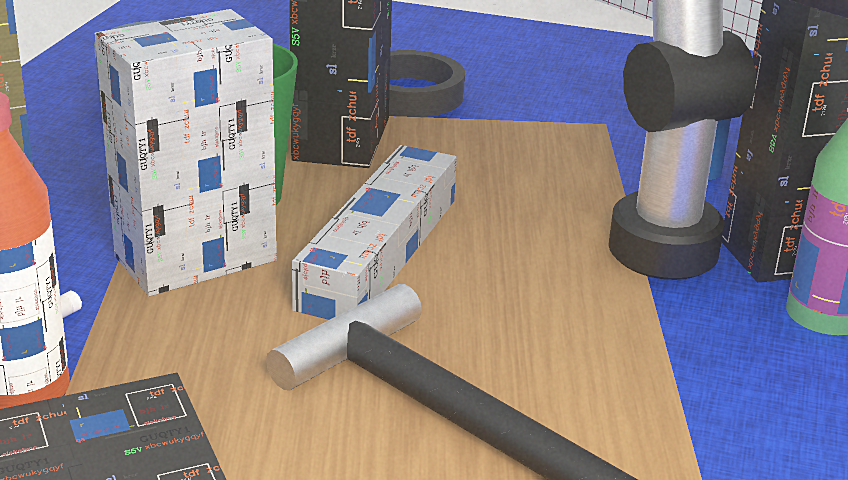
How much distance separates the camera from the hammer @ (430, 385)?
Answer: Roughly 778 mm.
i need the depth for the box @ (373, 233)
Answer: About 894 mm.
Less than 1500 mm between the lens and the spot at pixel (132, 121)? (yes/no)
Answer: Yes
how far away is the spot at pixel (396, 187) from the camera in this shot
Answer: Estimated at 953 mm.
Find out if the spot at pixel (297, 384) is farther than 1400 mm from the camera
(yes/no)
Answer: No
What distance is the spot at pixel (286, 434) from the camera at?
Answer: Maybe 767 mm.
is the camera less than 400 mm away from the spot at pixel (810, 418)
(yes/no)
Answer: No
What distance is the spot at pixel (657, 113) from the camera at?
Answer: It's about 880 mm away.
